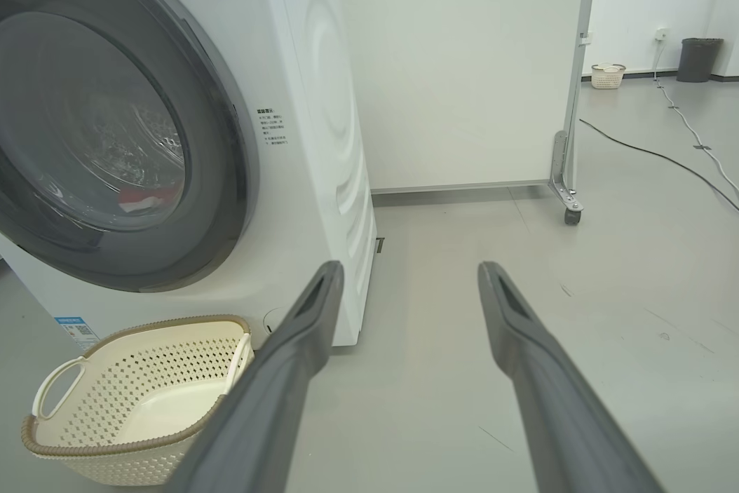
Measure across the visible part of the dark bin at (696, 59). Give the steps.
Physical size ≈ 21.6 cm
Endpoints: (680, 57), (714, 62)
Size in pixels = sqrt((714 - 680)^2 + (62 - 57)^2) = 34 px
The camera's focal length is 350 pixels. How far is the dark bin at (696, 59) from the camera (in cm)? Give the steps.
Depth = focal length * physical size / size in pixels = 350 * 21.6 / 34 = 222.4 cm
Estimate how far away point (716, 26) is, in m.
2.24
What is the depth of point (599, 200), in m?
1.11
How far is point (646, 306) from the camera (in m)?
0.71
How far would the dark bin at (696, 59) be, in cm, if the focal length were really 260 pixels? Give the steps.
Depth = focal length * physical size / size in pixels = 260 * 21.6 / 34 = 165.2 cm
